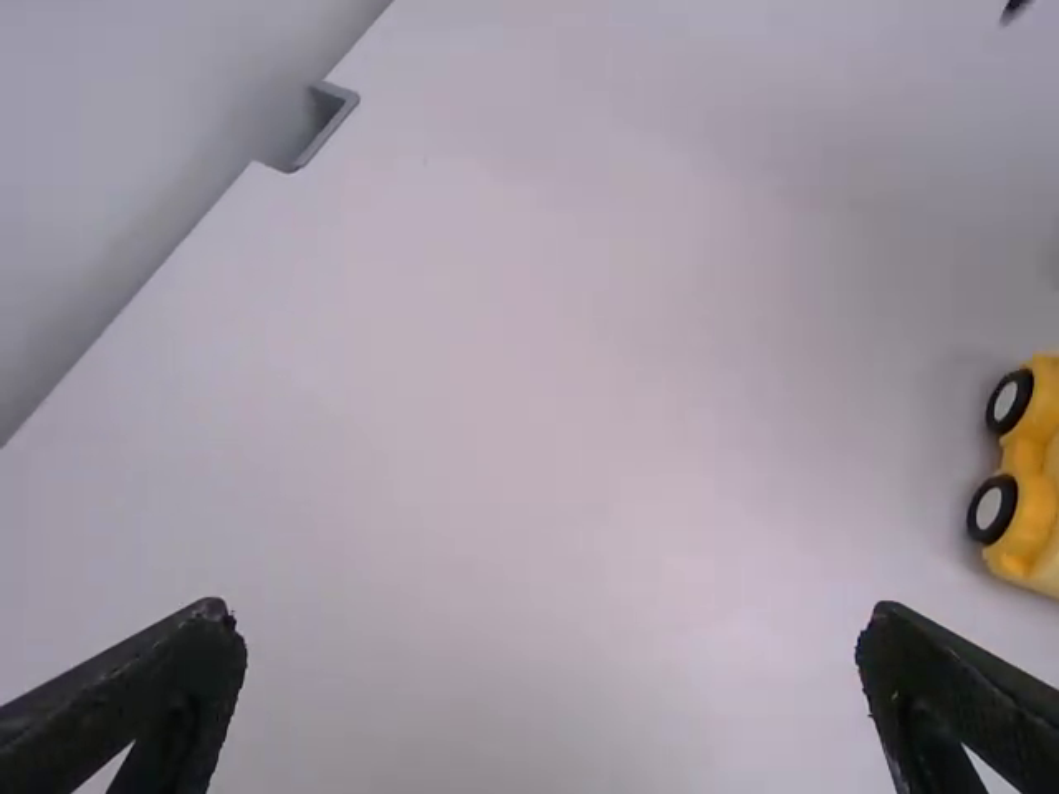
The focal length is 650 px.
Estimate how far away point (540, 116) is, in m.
0.36
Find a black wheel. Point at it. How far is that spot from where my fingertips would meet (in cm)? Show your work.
Where the fingertips would meet: at (546, 637), depth ≈ 9.5 cm
Black wheel: at (990, 511), depth ≈ 24.7 cm
Ahead = object depth − fingertip depth = 24.7 − 9.5 = 15.2 cm
Right of the fingertips ≈ 17.2 cm
Down from the fingertips ≈ 0.7 cm
Total distance = √(ahead² + right² + down²) = √(15.2² + 17.2² + 0.7²) = 23.0 cm
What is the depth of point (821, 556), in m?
0.26
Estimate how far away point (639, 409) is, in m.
0.29
